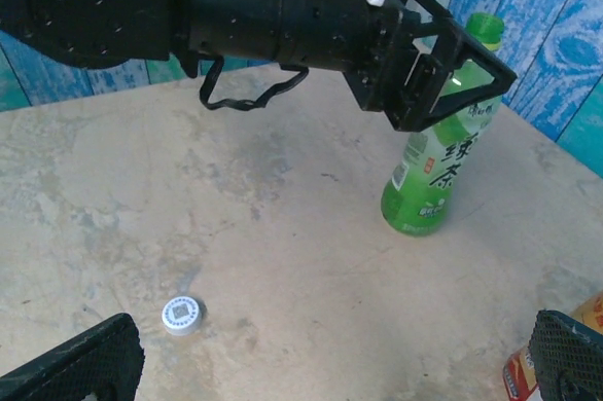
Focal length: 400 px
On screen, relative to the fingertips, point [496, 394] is lower.
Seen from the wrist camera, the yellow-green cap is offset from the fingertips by 10.8 cm right.
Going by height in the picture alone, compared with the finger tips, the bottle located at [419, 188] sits higher.
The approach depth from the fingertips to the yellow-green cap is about 24.4 cm.
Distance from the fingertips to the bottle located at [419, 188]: 29.8 cm.
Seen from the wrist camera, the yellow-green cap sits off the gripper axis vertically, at 4.6 cm up.
